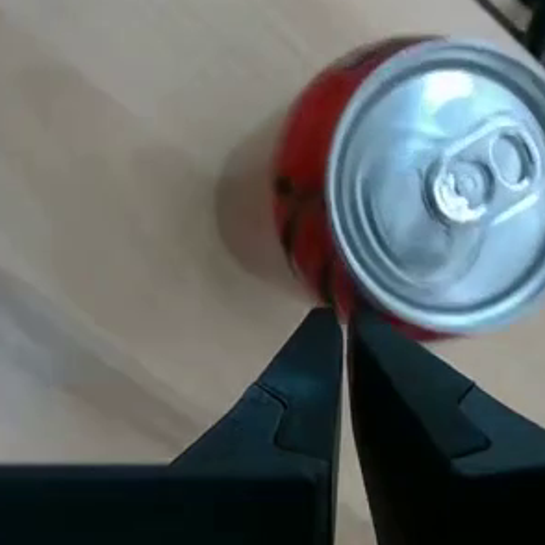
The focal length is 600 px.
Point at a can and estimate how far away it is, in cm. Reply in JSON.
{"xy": [432, 165], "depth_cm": 11.3}
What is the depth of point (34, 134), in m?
0.209
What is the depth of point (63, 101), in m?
0.211
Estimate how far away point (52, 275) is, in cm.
21.2
